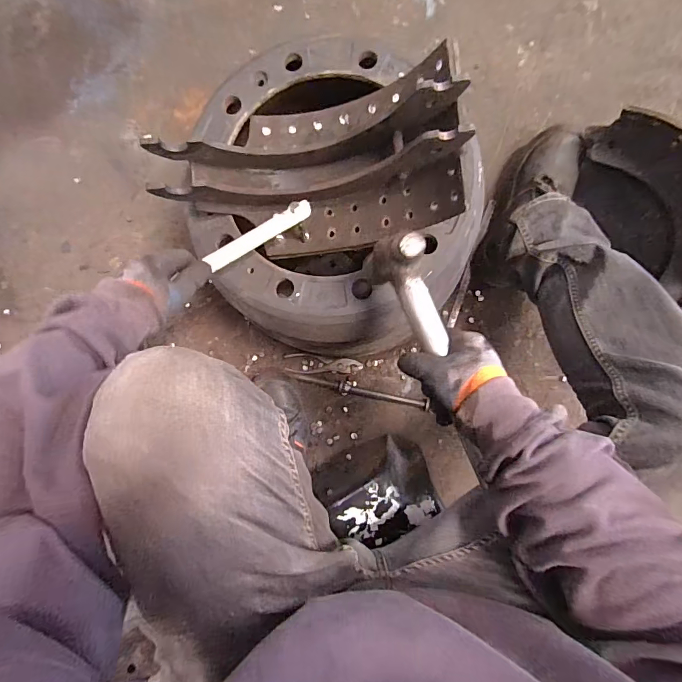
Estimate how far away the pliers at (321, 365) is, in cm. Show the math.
Opposite edges: (283, 359), (363, 368)
Physical size across the line of sight ≈ 15.0 cm
Size in pixels = √((363 - 283)² + (368 - 359)²) = 81 px
Focal length ≈ 430 px
Depth = focal length · physical size / size in pixels = 430 · 15.0 / 81 = 79.6 cm
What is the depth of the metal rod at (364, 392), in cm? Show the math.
Opposite edges: (288, 376), (428, 403)
Physical size across the line of sight ≈ 26.3 cm
Size in pixels = √((428 - 288)² + (403 - 376)²) = 143 px
Depth = focal length · physical size / size in pixels = 430 · 26.3 / 143 = 79.1 cm
